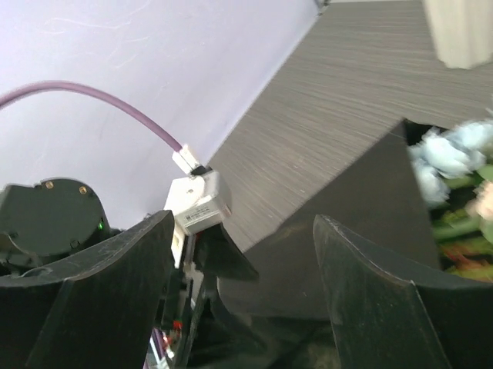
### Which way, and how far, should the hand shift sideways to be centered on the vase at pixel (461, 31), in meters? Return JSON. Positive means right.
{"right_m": 0.281}

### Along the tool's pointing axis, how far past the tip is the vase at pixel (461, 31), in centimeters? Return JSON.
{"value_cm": 32.2}

